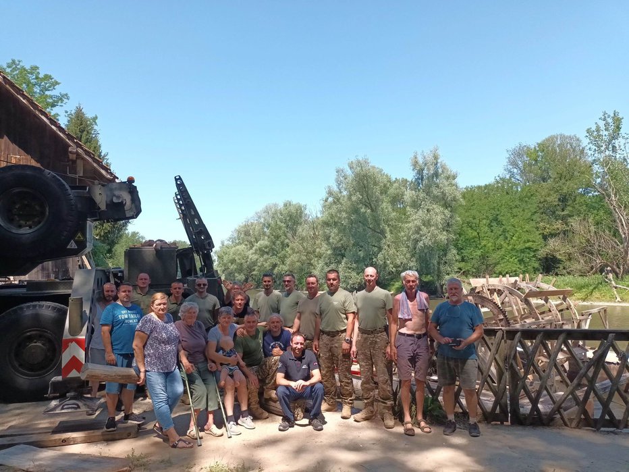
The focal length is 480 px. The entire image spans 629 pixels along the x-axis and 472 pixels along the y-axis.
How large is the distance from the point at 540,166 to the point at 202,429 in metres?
58.6

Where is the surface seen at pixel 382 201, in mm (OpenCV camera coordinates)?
(5371, -2725, 38062)

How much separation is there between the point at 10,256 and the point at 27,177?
4.09 ft

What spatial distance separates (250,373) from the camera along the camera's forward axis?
5.96m

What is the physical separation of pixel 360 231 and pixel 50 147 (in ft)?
84.0

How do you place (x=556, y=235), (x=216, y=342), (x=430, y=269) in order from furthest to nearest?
(x=556, y=235)
(x=430, y=269)
(x=216, y=342)

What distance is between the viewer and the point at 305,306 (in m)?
6.43

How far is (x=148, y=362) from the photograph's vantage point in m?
5.04

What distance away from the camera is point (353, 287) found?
3681 centimetres

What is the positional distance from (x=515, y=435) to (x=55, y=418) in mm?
5603

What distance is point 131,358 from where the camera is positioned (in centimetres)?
581

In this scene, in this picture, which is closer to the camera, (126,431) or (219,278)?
(126,431)

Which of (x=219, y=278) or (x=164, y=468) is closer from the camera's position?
(x=164, y=468)

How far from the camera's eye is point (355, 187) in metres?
37.8

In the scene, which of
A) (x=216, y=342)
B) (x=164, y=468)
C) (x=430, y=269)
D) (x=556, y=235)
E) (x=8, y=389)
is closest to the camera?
(x=164, y=468)

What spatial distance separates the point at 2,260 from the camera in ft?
24.6

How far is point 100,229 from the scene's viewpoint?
27703 millimetres

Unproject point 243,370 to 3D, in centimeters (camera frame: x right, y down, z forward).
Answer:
(-86, 164, 589)

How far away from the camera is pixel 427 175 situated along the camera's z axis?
37250mm

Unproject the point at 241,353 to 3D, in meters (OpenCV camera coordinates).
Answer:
(-0.91, 1.47, 6.01)

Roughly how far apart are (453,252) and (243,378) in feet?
109

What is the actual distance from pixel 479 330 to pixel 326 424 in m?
2.13

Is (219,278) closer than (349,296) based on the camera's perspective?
No
